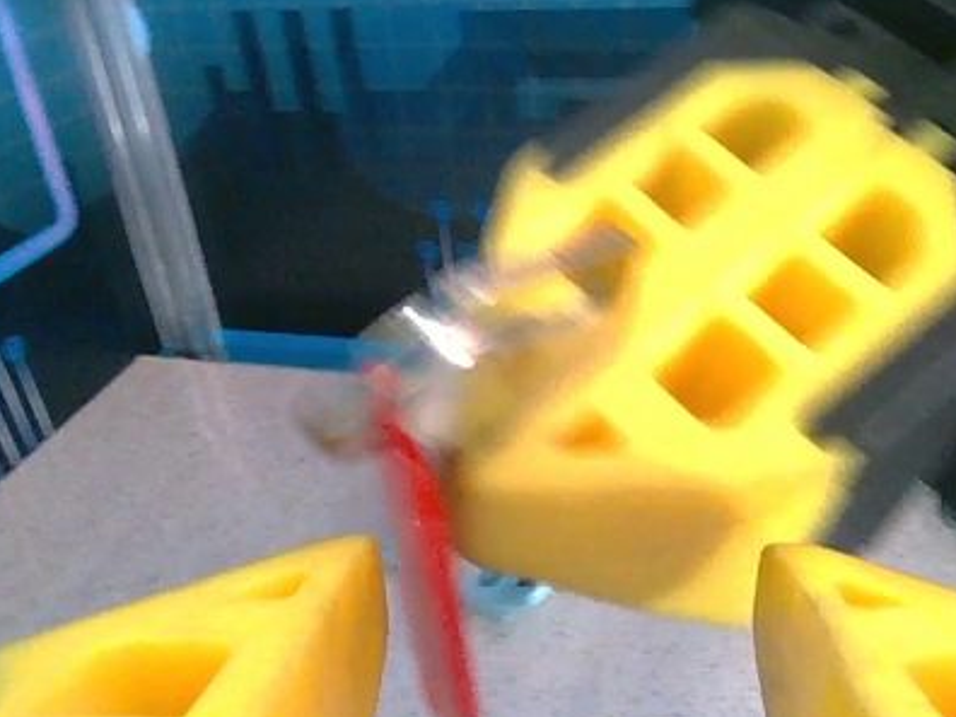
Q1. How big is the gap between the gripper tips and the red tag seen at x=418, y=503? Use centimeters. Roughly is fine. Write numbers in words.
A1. Two centimetres.

